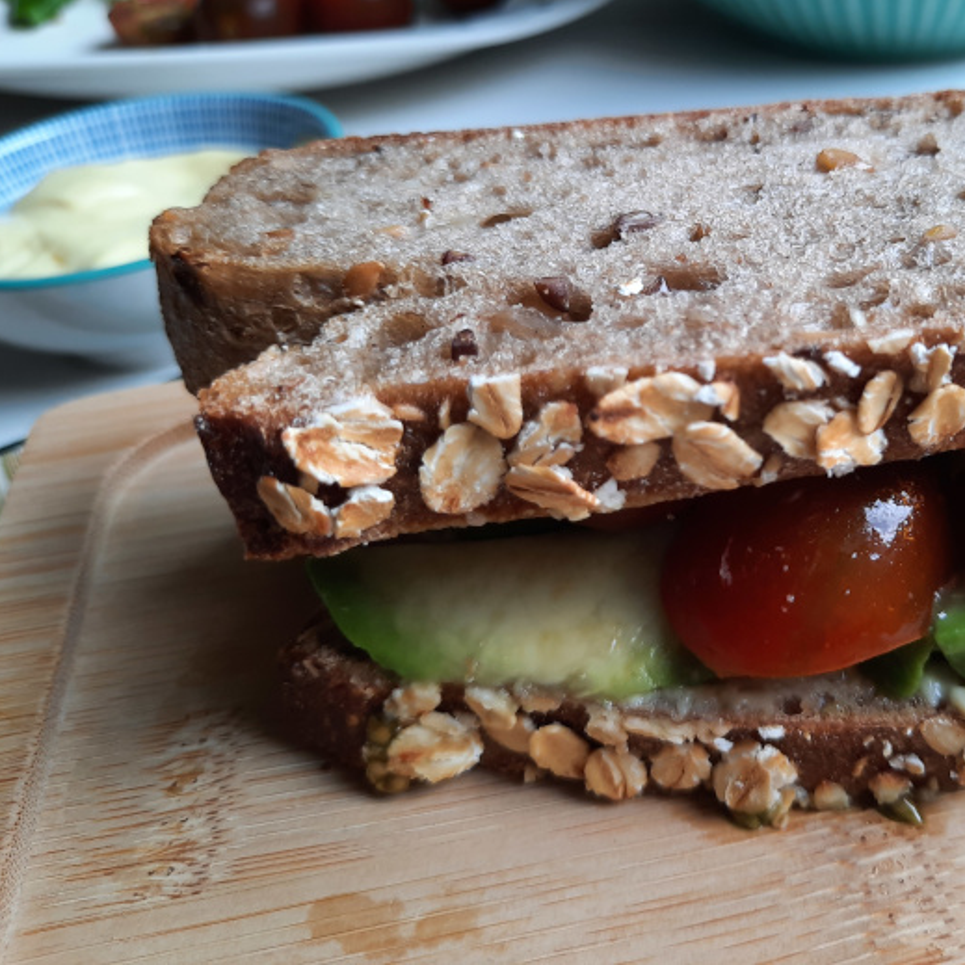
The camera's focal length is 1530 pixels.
| the bottom bread slice located at (744, 729) depth | 167 mm |
| the avocado slice located at (512, 612) depth estimate | 166 mm |
| the whole grain bread located at (672, 207) depth (from camera) | 183 mm |
